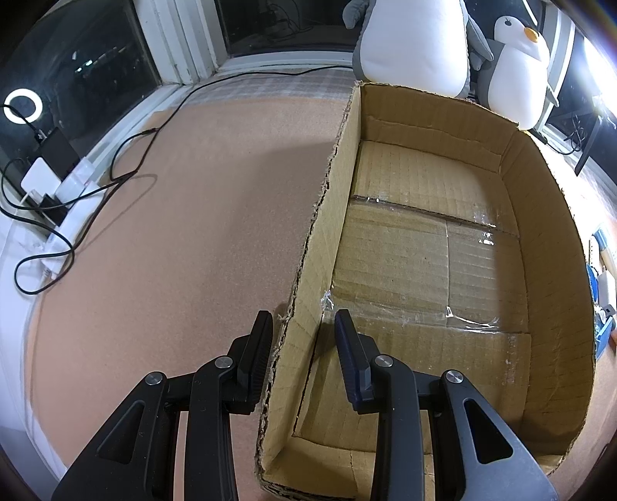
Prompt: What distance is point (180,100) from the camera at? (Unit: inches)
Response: 13

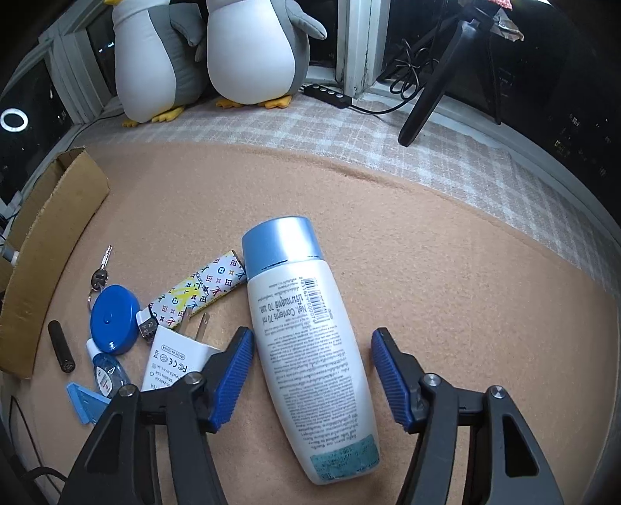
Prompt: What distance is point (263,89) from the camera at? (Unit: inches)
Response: 8

